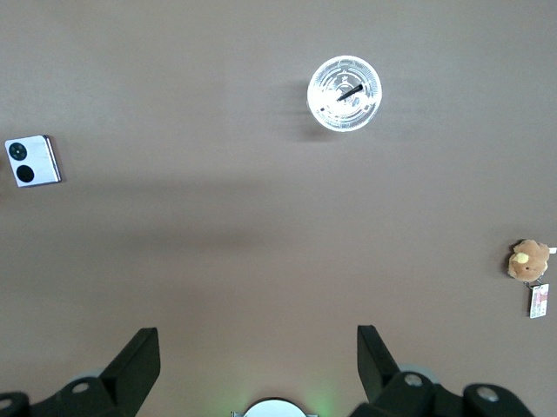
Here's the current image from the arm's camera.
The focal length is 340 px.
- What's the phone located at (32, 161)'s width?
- Around 8.4 centimetres across.
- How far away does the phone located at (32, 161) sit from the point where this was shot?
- The camera is 60.7 centimetres from the phone located at (32, 161).
